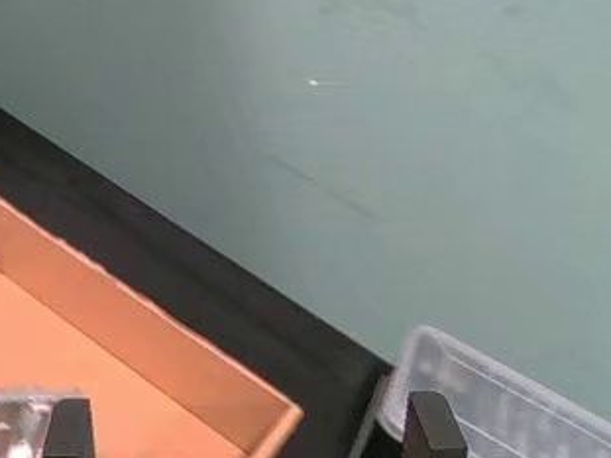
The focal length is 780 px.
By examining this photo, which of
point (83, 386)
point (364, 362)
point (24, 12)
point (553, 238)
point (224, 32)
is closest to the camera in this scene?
point (83, 386)

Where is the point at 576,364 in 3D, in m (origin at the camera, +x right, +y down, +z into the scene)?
(0.232, 0.116, 0.724)

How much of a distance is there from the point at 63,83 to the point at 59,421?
2.502ft

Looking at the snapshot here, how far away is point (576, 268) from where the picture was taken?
27.31 inches

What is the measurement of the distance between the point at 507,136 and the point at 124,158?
0.41 metres

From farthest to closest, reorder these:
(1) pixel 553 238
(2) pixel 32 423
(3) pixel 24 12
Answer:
1. (3) pixel 24 12
2. (1) pixel 553 238
3. (2) pixel 32 423

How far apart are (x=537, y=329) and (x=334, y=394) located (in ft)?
1.12

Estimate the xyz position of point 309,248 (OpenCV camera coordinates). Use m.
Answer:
(0.002, 0.019, 0.792)

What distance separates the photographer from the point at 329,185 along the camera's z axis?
0.76m

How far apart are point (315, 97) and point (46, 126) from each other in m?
0.35

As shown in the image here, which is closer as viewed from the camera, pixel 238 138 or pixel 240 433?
pixel 240 433

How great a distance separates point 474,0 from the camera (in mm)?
650

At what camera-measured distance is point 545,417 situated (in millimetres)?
417

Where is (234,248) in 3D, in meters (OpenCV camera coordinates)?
(-0.076, 0.021, 0.828)

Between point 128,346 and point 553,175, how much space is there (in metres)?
0.42

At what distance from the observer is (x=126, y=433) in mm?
353

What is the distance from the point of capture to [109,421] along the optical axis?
354 mm

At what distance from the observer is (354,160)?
0.74 m

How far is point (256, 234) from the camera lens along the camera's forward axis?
811 millimetres

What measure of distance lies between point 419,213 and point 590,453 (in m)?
0.35

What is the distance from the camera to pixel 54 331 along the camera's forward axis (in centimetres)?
38.3

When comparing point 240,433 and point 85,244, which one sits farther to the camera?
point 85,244
